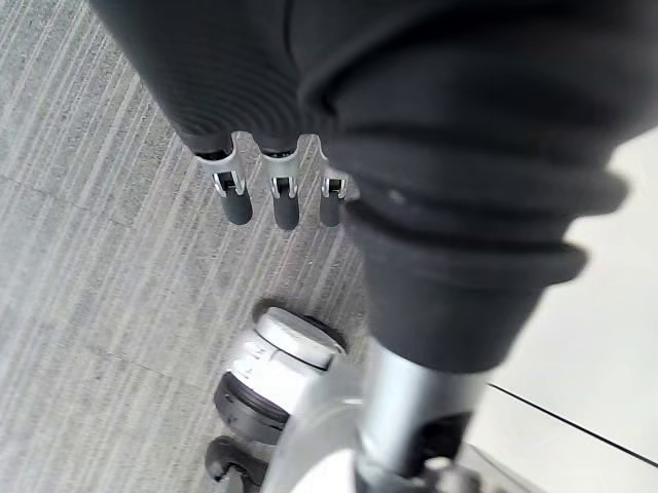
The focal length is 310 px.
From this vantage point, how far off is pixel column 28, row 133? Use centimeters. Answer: 56.6 cm
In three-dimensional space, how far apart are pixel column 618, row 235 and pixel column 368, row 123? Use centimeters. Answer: 39.6 cm
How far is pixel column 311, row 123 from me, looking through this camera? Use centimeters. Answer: 8.4 cm
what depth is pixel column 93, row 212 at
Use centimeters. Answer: 57.8 cm
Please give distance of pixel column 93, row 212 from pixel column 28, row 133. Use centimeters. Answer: 18.6 cm
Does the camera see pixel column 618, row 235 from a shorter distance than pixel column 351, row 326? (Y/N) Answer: Y
